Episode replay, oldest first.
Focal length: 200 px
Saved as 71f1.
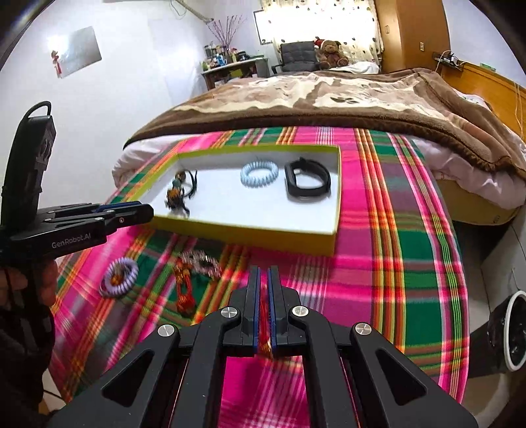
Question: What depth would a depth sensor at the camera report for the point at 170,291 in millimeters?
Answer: 175 mm

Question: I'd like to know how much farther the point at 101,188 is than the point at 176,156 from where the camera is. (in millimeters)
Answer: 812 mm

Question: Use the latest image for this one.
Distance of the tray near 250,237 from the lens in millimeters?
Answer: 179 mm

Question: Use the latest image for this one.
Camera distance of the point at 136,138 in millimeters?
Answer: 695 mm

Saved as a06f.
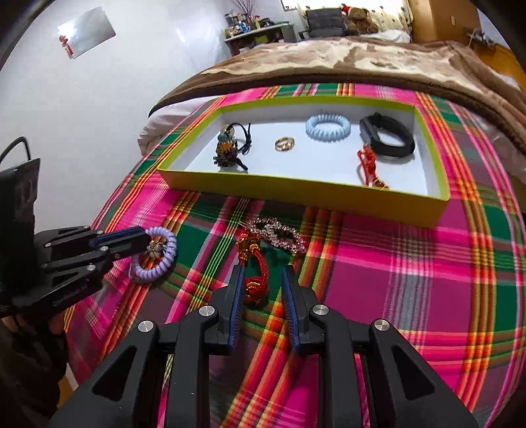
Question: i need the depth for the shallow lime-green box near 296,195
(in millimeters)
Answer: 146 mm

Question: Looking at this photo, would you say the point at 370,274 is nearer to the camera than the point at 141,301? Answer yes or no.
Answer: yes

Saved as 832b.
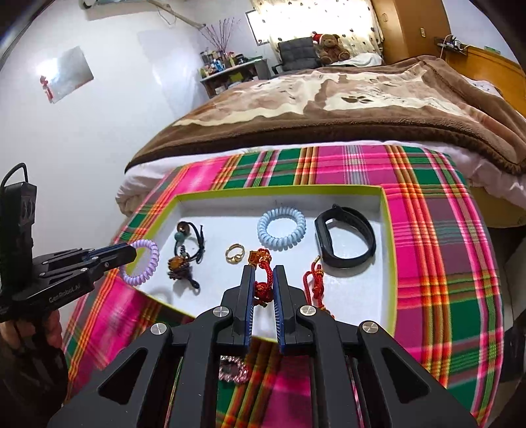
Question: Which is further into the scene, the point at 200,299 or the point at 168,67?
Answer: the point at 168,67

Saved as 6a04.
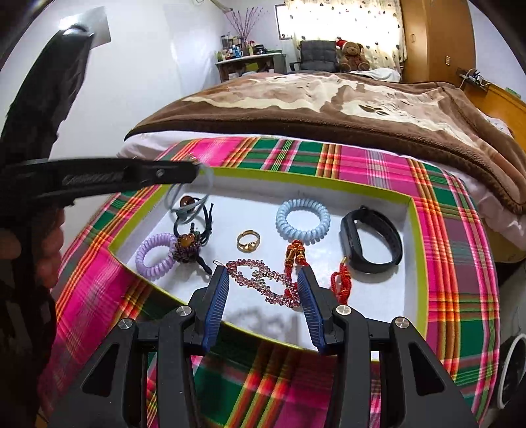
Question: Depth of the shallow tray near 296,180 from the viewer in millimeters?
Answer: 203 mm

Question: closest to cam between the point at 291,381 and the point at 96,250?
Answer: the point at 291,381

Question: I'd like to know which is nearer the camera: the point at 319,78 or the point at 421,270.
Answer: the point at 421,270

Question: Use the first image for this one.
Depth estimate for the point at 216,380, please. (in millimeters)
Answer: 44 mm

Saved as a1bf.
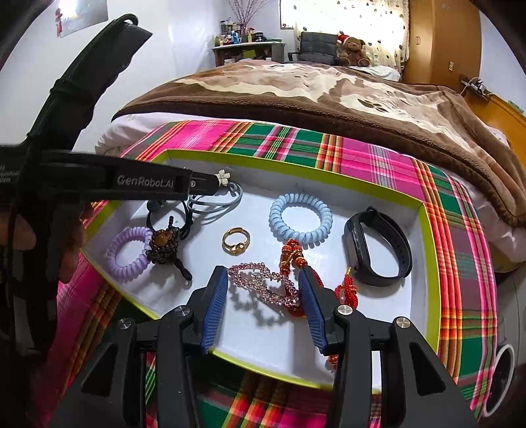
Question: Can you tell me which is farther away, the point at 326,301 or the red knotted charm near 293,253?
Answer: the red knotted charm near 293,253

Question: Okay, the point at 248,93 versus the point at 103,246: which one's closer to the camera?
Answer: the point at 103,246

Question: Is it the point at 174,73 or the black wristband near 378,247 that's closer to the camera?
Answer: the black wristband near 378,247

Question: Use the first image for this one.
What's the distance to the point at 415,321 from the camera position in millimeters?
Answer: 109 mm

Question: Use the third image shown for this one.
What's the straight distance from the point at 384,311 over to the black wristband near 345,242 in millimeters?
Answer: 78 mm

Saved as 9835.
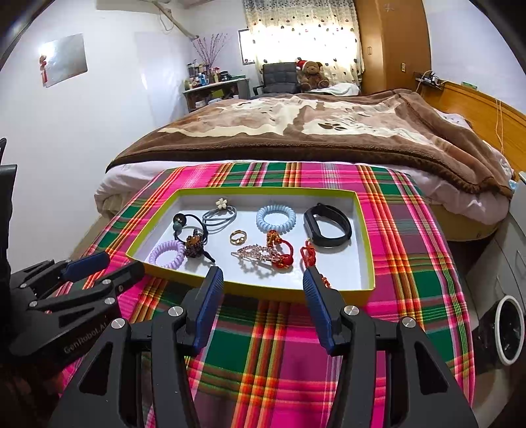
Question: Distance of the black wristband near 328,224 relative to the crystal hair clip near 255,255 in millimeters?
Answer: 103 mm

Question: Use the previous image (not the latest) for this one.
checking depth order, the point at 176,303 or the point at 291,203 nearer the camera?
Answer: the point at 176,303

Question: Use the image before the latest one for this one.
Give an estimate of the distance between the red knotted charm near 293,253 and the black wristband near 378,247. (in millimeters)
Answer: 74 mm

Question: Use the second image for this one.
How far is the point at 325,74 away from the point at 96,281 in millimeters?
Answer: 557 mm

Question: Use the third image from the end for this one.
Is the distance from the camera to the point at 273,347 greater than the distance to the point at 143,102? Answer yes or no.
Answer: no

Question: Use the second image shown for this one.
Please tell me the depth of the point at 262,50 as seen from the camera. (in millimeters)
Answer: 999 mm

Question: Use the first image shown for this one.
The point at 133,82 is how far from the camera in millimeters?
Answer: 1162 mm

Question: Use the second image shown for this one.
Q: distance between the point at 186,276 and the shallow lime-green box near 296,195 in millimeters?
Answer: 108 mm

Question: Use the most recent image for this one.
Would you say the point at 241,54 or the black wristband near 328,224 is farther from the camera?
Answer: the point at 241,54

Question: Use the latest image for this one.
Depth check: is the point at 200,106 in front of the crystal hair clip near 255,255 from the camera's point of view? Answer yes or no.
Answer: no

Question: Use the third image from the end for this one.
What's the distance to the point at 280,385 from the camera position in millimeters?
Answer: 102 mm

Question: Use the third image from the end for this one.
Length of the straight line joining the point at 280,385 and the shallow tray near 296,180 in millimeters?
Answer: 184 mm

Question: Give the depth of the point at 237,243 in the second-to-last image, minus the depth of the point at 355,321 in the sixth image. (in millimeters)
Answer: 89 mm

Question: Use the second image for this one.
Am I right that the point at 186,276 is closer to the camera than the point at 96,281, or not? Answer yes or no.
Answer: no

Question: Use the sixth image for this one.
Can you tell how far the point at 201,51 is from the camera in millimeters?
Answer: 1884 mm

